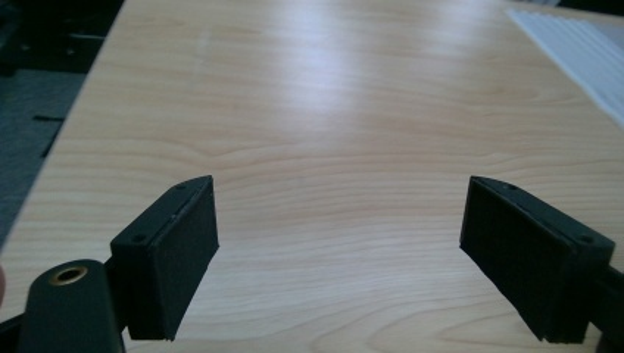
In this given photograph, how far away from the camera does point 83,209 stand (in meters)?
0.169

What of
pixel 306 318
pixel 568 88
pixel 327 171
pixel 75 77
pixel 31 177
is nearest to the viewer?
pixel 306 318

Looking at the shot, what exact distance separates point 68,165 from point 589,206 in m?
0.364

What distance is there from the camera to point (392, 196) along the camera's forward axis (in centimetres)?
21.5

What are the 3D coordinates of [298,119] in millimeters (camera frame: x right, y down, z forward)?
(-9, -42, 242)

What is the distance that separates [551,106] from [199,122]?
347 millimetres

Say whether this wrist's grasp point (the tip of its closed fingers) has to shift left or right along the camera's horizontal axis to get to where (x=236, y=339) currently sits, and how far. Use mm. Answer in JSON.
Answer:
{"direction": "left", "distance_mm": 45}

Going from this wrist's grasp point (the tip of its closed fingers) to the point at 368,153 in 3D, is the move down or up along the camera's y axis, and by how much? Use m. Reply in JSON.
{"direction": "up", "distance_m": 0.023}

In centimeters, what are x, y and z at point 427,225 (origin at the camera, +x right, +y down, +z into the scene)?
(7.6, 3.2, 20.6)

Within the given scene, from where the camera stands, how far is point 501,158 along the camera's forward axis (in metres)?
0.261

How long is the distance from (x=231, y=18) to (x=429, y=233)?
0.268 meters

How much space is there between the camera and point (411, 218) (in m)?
0.207

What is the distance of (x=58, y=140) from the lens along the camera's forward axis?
0.192 m

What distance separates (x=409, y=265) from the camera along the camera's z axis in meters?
0.186

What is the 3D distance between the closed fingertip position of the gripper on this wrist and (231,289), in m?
0.085

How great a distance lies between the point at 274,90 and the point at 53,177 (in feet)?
0.515

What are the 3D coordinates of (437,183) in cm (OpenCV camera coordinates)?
(9.2, 0.5, 23.1)

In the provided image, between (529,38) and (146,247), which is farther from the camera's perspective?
(529,38)

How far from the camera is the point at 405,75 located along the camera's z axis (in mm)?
310

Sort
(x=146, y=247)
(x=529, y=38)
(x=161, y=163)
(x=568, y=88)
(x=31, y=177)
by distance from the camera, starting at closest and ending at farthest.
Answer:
(x=146, y=247) < (x=161, y=163) < (x=568, y=88) < (x=529, y=38) < (x=31, y=177)

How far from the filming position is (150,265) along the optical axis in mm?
63

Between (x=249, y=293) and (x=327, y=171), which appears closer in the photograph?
(x=249, y=293)

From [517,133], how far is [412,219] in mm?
161

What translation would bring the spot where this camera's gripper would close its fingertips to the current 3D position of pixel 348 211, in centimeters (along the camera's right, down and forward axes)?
(1.3, 1.6, 8.9)

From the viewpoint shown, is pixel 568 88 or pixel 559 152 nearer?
pixel 559 152

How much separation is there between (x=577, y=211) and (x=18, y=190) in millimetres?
1067

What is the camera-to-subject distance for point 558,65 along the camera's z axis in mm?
394
